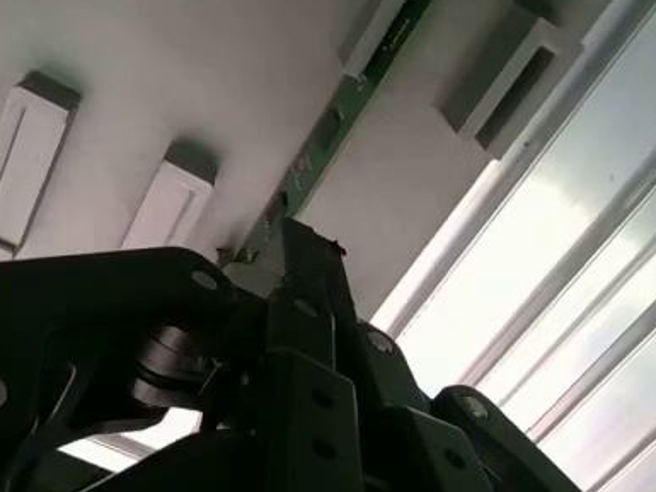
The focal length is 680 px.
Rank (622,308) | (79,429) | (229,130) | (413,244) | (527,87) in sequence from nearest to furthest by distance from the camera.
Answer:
(79,429)
(527,87)
(229,130)
(413,244)
(622,308)

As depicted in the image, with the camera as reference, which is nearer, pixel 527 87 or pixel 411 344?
pixel 527 87

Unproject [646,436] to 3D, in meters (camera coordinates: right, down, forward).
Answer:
(0.130, 0.078, 0.284)

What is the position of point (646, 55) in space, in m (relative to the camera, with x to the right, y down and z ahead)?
(0.093, -0.056, 0.214)

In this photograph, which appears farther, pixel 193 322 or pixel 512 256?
pixel 512 256

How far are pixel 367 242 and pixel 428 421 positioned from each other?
0.425ft

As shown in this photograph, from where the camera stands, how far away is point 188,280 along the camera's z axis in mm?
113

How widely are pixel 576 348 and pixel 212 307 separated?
19.1 cm

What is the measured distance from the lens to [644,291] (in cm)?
25.2

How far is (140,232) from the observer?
0.695 ft

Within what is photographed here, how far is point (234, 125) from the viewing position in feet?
0.683

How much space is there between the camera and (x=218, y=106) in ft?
0.674

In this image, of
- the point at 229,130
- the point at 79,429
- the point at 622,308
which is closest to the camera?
the point at 79,429

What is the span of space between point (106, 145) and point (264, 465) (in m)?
0.155

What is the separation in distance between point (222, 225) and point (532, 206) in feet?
0.339

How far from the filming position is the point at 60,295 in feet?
0.300

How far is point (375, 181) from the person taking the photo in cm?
22.0

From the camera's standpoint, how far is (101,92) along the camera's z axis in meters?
0.201

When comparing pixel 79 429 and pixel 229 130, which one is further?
pixel 229 130

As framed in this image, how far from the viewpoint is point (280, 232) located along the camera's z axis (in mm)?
162

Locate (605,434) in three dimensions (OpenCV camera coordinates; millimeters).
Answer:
(113, 78, 283)

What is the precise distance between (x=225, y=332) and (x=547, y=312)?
172 mm

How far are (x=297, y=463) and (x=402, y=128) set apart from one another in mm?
150
